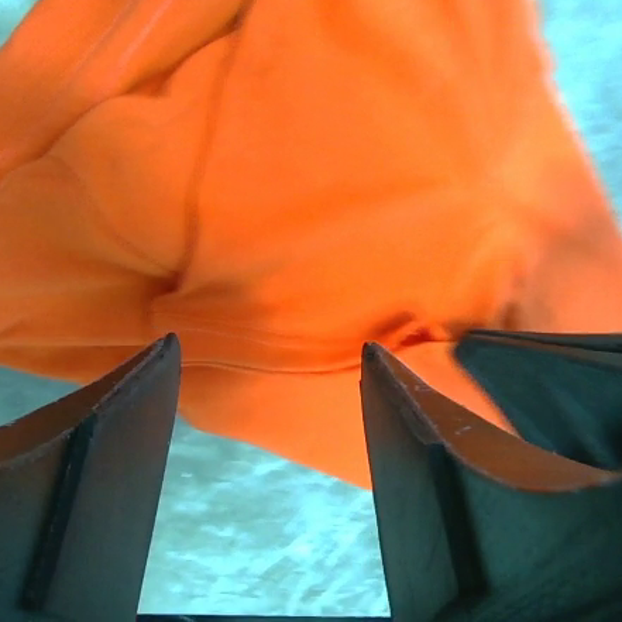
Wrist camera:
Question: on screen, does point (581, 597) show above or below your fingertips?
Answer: below

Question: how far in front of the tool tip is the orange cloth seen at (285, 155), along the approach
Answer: 83 millimetres

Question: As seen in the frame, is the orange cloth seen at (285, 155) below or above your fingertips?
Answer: above

